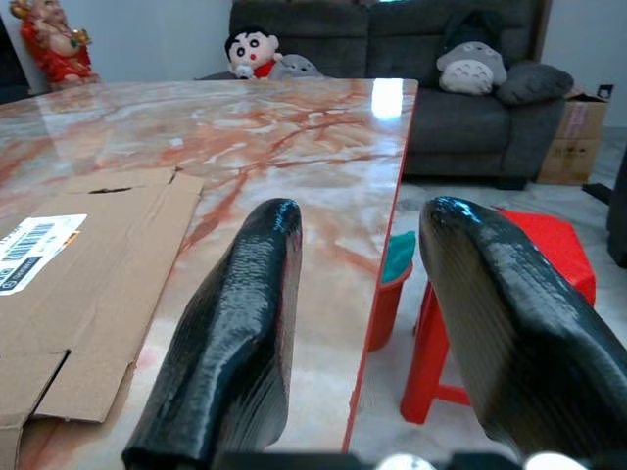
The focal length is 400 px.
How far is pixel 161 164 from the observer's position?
1.408 feet

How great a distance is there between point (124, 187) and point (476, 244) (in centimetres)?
37.0

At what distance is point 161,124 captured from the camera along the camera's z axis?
0.579m

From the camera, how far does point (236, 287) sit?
0.198ft

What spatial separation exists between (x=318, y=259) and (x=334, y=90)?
544mm

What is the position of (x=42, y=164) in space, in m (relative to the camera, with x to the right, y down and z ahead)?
(-0.312, -0.075, 0.455)

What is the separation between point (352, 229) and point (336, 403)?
0.145 m

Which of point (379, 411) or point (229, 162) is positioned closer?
point (229, 162)

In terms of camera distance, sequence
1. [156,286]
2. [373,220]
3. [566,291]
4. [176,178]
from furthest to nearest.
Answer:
[176,178], [373,220], [156,286], [566,291]

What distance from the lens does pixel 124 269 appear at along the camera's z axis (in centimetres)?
25.8

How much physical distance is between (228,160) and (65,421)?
307mm

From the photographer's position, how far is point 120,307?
8.86 inches

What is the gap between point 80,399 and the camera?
174mm

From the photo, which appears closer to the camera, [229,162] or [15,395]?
[15,395]

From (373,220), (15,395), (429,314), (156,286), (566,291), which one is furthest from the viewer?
(429,314)

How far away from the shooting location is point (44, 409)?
0.170 meters

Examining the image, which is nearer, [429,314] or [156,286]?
[156,286]

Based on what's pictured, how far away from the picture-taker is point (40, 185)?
1.300 feet

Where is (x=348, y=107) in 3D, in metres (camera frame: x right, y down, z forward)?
(0.054, -0.188, 0.614)

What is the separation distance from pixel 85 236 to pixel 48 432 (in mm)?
169

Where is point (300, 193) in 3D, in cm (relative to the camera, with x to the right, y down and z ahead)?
(-1.2, -3.1, 34.8)

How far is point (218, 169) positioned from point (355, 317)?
251 millimetres

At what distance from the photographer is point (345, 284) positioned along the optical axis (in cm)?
23.8
